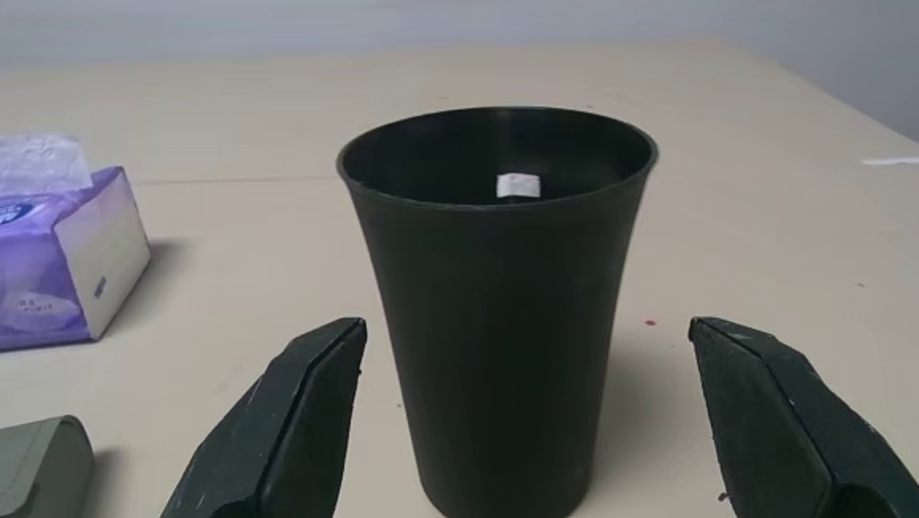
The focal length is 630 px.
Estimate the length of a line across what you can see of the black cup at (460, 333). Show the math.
Real size ≈ 13.0 cm
Opposite edges: (427, 496), (507, 106)
Size in the image = sqrt((507 - 427)^2 + (496 - 106)^2) = 398 px
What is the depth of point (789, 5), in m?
1.027
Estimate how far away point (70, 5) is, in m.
1.074
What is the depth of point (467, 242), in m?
0.134
